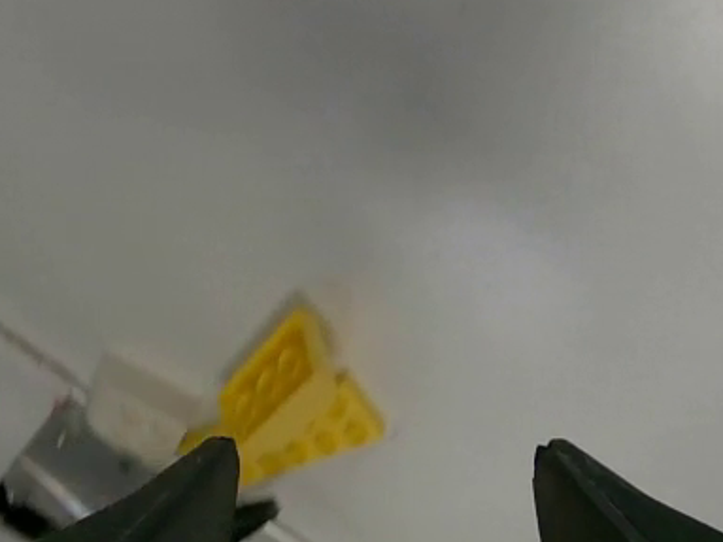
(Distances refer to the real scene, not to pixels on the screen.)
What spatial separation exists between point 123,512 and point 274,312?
19.9 centimetres

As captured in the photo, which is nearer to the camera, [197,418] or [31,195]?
[31,195]

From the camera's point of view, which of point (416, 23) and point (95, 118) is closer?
point (416, 23)

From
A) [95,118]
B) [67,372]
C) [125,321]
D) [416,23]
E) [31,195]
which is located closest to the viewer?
[416,23]

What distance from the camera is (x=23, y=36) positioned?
263 mm

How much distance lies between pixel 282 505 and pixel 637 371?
0.182 meters

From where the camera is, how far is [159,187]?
28.1 centimetres

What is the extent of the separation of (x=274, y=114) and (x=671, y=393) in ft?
0.592

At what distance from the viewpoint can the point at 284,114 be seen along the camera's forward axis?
0.257m

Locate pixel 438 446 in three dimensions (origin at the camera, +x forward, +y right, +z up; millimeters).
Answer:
(317, 34, -77)

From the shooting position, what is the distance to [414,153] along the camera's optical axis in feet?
0.833

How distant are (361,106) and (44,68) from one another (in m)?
0.111

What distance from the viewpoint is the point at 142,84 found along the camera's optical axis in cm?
26.2

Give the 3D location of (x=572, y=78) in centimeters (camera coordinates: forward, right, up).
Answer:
(23.1, 6.5, 5.9)

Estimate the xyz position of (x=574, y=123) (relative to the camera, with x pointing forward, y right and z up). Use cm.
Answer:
(23.7, 6.8, 4.6)

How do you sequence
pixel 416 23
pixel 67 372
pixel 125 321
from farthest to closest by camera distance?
1. pixel 67 372
2. pixel 125 321
3. pixel 416 23

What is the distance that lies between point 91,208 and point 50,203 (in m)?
0.017

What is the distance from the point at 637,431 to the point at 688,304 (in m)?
0.062

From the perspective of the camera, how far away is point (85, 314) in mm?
320

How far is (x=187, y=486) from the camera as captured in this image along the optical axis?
0.112 meters

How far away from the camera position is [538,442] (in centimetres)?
30.5

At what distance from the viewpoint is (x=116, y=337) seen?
0.323m

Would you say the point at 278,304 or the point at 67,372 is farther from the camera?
the point at 67,372
